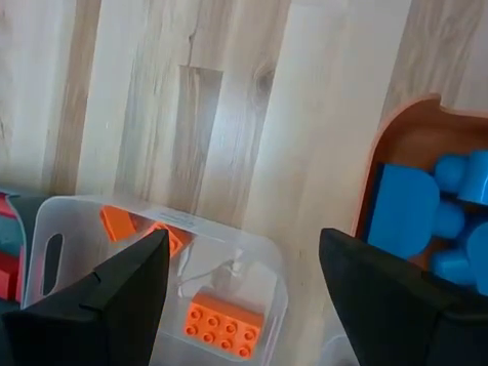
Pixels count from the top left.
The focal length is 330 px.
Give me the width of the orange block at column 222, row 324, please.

Around 1.5 inches.

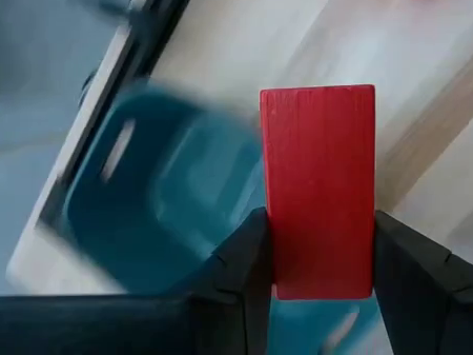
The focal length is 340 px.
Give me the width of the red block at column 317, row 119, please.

Around 1.1 inches.

